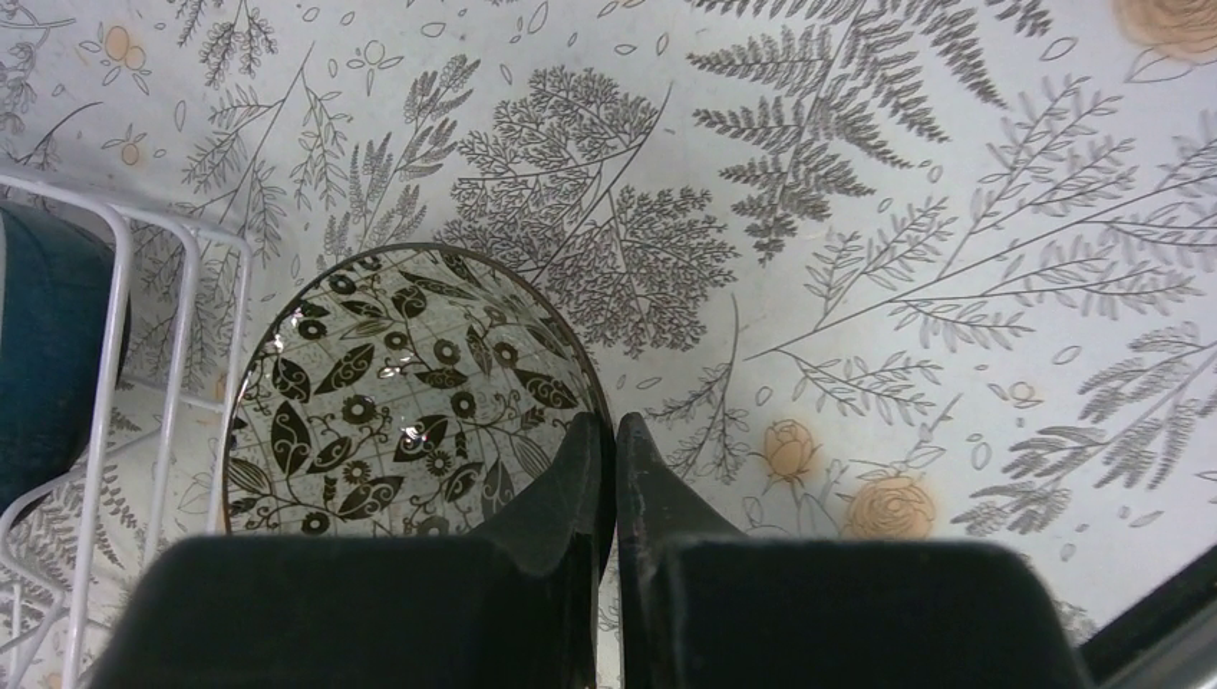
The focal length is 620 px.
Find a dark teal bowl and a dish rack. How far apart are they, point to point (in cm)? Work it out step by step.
Dark teal bowl: at (56, 261), depth ≈ 19.1 cm
Dish rack: at (208, 230), depth ≈ 22.1 cm
Offset in the image plane ≈ 3.2 cm
Depth offset = 22.1 − 19.1 = 3.0 cm
Straight-line distance = √(offset in the image plane² + depth offset²) = √(3.2² + 3.0²) = 4.4 cm
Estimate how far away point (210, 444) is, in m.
0.258
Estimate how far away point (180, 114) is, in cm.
24.1
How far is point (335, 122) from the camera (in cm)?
22.8
